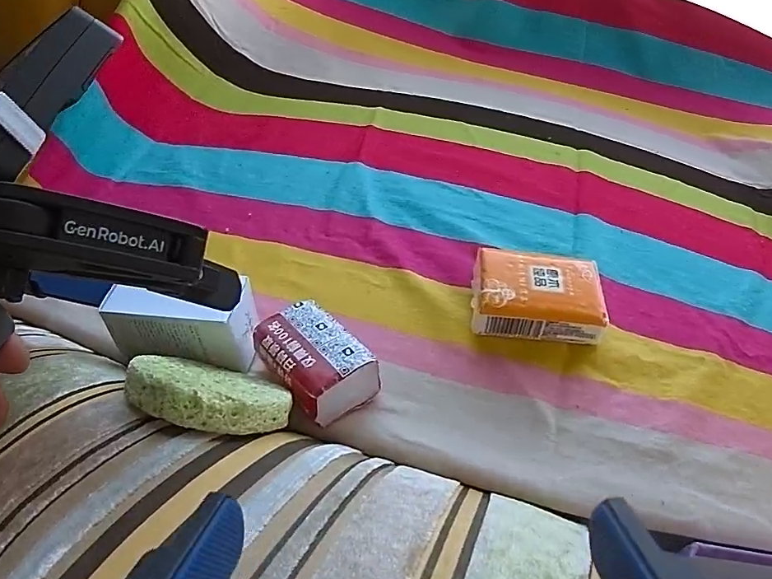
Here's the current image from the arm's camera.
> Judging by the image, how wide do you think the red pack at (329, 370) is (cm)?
4.1 centimeters
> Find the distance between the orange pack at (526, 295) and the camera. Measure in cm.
27.3 centimeters
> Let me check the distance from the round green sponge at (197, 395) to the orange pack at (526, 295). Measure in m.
0.177 meters
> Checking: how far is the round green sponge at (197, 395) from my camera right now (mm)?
185 millimeters
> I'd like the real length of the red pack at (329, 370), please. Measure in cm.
6.3 centimeters
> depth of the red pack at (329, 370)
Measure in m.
0.234 meters
